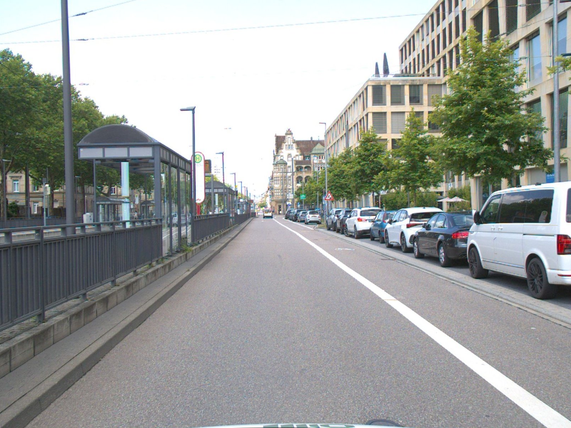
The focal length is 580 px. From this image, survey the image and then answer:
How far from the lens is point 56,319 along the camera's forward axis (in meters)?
6.32

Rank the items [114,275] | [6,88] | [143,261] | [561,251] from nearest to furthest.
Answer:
[114,275], [561,251], [143,261], [6,88]

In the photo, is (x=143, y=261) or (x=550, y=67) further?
(x=550, y=67)

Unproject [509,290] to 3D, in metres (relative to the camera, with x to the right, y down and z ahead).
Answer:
(4.32, 1.41, 11.17)

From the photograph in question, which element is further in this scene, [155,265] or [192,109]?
[192,109]

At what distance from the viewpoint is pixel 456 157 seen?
2253cm

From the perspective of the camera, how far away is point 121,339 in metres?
6.64

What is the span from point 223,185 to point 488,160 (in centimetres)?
1931

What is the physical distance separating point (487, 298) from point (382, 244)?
1508 centimetres

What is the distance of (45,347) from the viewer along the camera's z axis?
18.3 feet

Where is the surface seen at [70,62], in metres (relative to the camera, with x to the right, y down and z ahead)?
(-2.83, -1.91, 7.57)

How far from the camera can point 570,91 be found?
13.7 meters

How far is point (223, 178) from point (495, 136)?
18255 millimetres

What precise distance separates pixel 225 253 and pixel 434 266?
7747mm

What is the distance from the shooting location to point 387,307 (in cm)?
931

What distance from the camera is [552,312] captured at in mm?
8925

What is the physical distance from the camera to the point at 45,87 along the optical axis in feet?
191

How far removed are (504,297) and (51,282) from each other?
25.9ft

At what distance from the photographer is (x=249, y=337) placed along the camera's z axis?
7047 millimetres

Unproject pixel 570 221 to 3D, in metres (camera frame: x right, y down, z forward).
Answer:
(4.66, 0.12, 9.47)

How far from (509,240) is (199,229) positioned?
11341 mm

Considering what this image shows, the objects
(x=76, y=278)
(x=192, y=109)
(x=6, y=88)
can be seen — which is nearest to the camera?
(x=76, y=278)

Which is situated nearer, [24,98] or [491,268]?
[491,268]
